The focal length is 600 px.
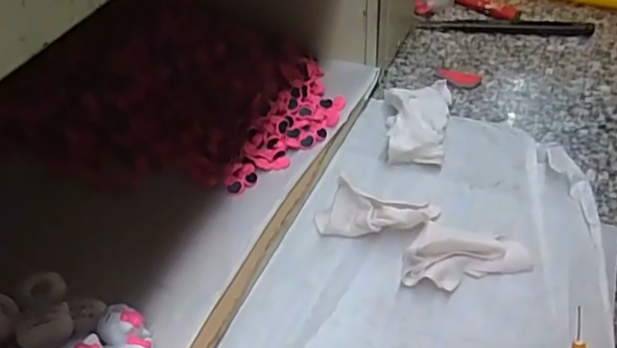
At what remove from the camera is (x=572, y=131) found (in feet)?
1.579

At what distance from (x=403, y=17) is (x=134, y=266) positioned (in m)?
0.389

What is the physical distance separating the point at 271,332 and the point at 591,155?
0.932ft

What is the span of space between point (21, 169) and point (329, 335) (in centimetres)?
24.2

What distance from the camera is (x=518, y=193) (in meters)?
0.422

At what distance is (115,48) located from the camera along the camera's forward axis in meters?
0.472

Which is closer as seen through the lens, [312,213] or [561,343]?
[561,343]

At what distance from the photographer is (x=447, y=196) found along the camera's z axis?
0.420 metres

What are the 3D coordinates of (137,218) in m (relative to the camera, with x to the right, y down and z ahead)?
(-0.111, 0.029, 0.393)

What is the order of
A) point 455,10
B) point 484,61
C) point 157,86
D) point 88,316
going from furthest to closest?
point 455,10 → point 484,61 → point 157,86 → point 88,316

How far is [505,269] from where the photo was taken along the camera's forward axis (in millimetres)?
368

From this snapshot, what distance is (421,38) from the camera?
0.590 m

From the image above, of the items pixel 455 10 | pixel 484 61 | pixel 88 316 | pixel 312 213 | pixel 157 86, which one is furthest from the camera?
pixel 455 10

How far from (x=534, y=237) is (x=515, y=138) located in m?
0.106

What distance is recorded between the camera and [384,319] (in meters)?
0.346

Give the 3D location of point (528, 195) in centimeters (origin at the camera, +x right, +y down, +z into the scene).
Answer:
(15.4, 1.5, 42.0)

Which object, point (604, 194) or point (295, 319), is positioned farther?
point (604, 194)

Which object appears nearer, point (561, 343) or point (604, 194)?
point (561, 343)

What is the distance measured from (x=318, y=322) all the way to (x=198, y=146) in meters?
0.158

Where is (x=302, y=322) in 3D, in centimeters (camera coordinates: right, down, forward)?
(-0.3, 8.5, 34.5)

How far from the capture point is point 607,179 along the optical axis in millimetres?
438

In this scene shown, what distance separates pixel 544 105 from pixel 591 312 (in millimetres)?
212

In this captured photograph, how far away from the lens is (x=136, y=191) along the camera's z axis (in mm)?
409
